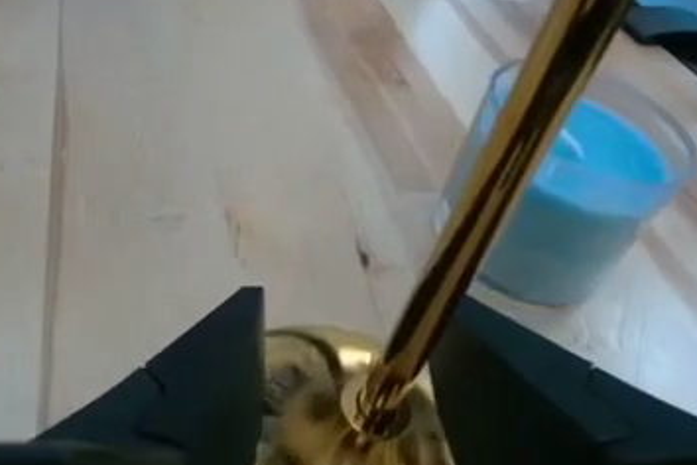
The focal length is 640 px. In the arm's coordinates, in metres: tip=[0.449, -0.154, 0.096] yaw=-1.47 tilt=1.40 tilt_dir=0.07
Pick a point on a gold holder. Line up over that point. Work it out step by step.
Gold holder: at (355, 450)
Where the gripper would land: (333, 393)
Gap right in the picture ≈ 0.004 m
Gap up in the picture ≈ -0.010 m
Picture right, in the arm's axes = (cos(yaw), sin(yaw)) = (cos(-1.47), sin(-1.47)) = (0.101, -0.995)
Picture up, in the arm's axes = (-sin(yaw), cos(yaw)) = (0.995, 0.101)
Move = gap right × picture right + gap up × picture up = 0.004 × (0.101, -0.995) + (-0.010) × (0.995, 0.101) = (-0.010, -0.005) m
New position = tip + move = (0.449, -0.154) + (-0.010, -0.005) = (0.439, -0.159) m
Distance to move = √((-0.010)² + (-0.005)²) = 0.011 m
Lined up already (within 0.02 m)? 0.011 < 0.02, so yes
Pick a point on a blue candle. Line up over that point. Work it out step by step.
Blue candle: at (609, 180)
Where the gripper would land: (333, 393)
Gap right in the picture ≈ 0.063 m
Gap up in the picture ≈ 0.046 m
Picture right, in the arm's axes = (cos(yaw), sin(yaw)) = (cos(-1.47), sin(-1.47)) = (0.101, -0.995)
Picture up, in the arm's axes = (-sin(yaw), cos(yaw)) = (0.995, 0.101)
Move = gap right × picture right + gap up × picture up = 0.063 × (0.101, -0.995) + 0.046 × (0.995, 0.101) = (0.052, -0.058) m
New position = tip + move = (0.449, -0.154) + (0.052, -0.058) = (0.501, -0.212) m
Distance to move = √(0.052² + (-0.058)²) = 0.078 m
Lined up already (within 0.02 m)? 0.078 ≥ 0.02, so no
